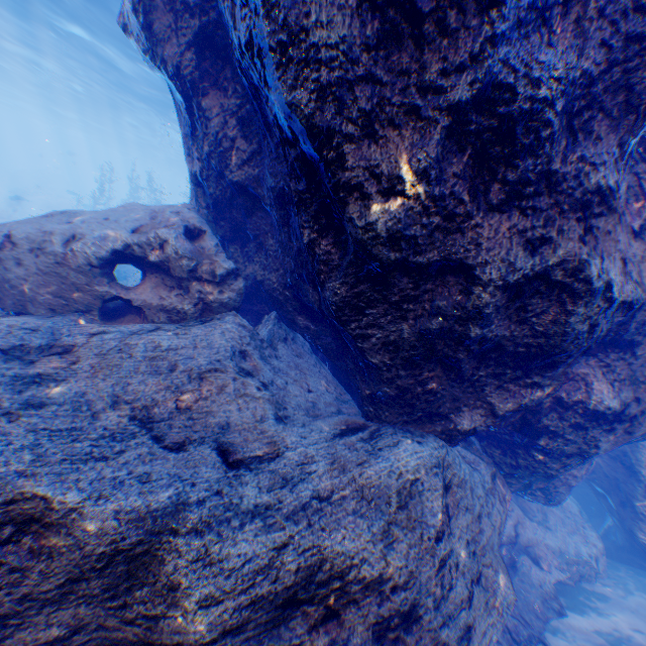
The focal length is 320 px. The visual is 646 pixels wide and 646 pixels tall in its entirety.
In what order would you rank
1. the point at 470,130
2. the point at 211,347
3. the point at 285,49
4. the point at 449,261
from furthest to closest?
the point at 211,347, the point at 449,261, the point at 470,130, the point at 285,49

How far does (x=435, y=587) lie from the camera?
3.20 m

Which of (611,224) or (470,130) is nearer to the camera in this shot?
(470,130)

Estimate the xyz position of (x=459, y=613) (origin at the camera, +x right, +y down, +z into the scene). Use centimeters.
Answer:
(143, 303, 338)

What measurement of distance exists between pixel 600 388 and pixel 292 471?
4.26 meters

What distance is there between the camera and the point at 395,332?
3316 mm

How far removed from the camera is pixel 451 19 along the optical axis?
2.06 meters

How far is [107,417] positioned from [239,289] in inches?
94.2

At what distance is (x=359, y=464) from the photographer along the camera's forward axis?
130 inches

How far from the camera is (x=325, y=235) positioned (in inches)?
117

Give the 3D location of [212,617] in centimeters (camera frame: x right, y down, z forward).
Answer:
(-81, 216, 237)

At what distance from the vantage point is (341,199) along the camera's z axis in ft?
8.16

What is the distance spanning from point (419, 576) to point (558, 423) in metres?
3.02

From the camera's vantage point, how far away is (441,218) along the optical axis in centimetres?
260

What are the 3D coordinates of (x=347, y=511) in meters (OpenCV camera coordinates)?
(0.23, 1.75, 3.00)

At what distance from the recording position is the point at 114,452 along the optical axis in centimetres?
271

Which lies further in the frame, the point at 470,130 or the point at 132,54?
the point at 132,54

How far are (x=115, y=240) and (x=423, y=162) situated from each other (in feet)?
13.9

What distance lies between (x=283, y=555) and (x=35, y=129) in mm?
91892

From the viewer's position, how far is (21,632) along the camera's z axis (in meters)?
2.38

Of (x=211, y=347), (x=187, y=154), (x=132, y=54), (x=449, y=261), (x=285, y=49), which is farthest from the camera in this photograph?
(x=132, y=54)

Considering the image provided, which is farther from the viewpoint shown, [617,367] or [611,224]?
[617,367]

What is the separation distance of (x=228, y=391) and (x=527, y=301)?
3.22 meters
